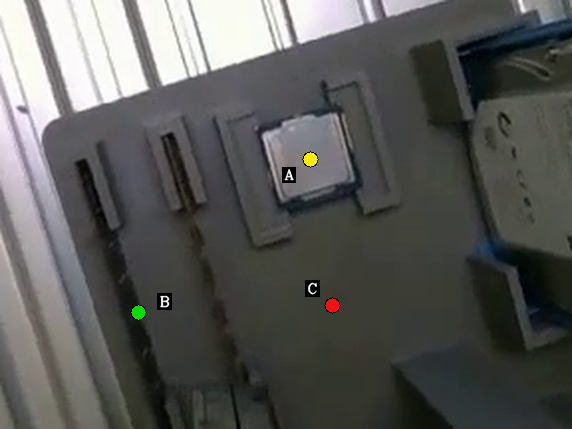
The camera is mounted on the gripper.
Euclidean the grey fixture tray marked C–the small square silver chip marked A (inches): 2.6
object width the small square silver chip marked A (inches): 1.3
